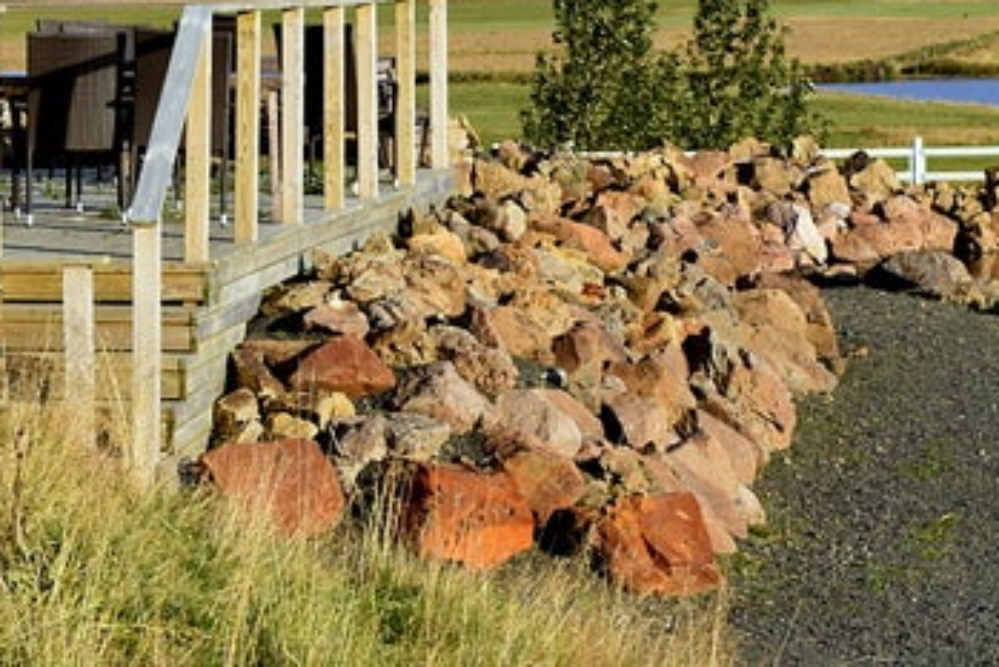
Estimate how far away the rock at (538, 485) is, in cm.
1117.2
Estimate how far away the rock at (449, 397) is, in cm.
1192.2
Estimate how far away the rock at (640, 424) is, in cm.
1250.8
